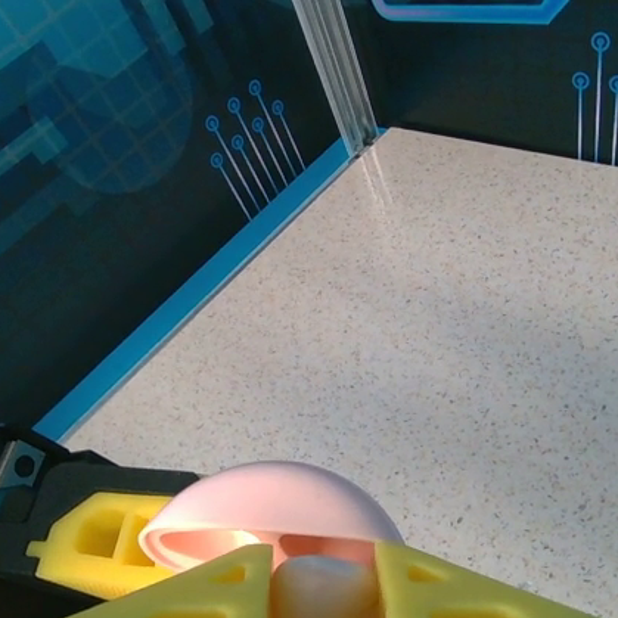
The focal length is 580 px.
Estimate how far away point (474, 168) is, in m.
0.674
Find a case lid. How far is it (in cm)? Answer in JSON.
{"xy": [272, 509], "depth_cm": 9.4}
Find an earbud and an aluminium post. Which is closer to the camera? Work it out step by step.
Earbud: at (317, 598), depth ≈ 8.2 cm
Aluminium post: at (337, 67), depth ≈ 75.2 cm
Comparison: 8.2 < 75.2
Closer: earbud
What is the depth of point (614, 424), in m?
0.433
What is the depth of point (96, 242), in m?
0.650
